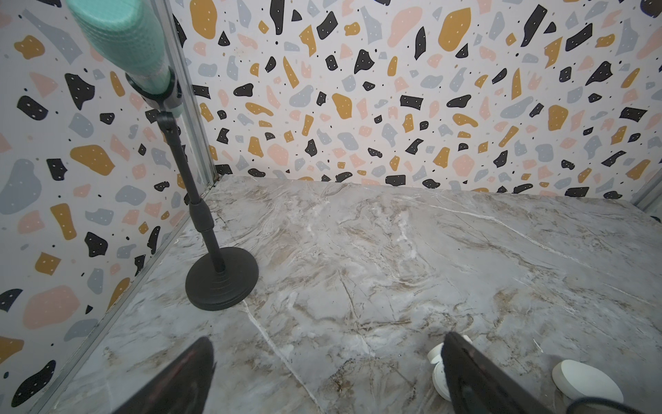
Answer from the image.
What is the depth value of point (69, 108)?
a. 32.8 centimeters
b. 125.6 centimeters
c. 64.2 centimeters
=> a. 32.8 centimeters
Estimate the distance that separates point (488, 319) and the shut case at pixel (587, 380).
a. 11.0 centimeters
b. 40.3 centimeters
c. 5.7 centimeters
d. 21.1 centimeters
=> a. 11.0 centimeters
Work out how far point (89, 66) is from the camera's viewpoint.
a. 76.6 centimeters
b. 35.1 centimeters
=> b. 35.1 centimeters
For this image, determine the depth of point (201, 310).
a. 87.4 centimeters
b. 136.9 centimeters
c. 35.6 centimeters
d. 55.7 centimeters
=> c. 35.6 centimeters
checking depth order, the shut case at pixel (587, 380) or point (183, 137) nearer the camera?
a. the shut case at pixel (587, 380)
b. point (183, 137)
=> a. the shut case at pixel (587, 380)
